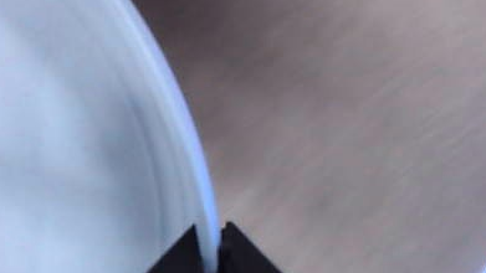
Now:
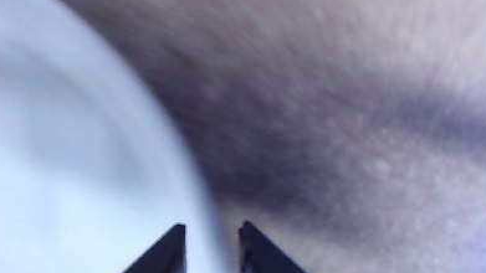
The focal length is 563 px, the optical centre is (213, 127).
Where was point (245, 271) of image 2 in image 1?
on the gripper
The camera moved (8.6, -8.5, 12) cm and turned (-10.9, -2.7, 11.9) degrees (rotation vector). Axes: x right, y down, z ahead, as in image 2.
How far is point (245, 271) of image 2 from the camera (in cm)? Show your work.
In image 1: it moves with the camera, so can't triangulate
Estimated depth ≈ 10.3 cm
